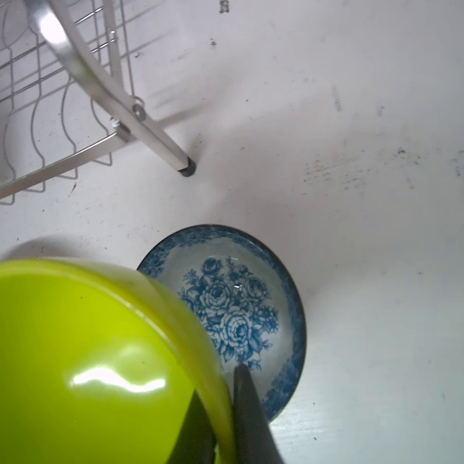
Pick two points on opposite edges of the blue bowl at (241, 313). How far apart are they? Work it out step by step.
Real span ≈ 10.7 cm
Edges: (181, 230), (300, 376)
Span in pixels = √((300 - 181)² + (376 - 230)²) = 188 px
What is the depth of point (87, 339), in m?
0.11
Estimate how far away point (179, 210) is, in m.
0.24
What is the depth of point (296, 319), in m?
0.15
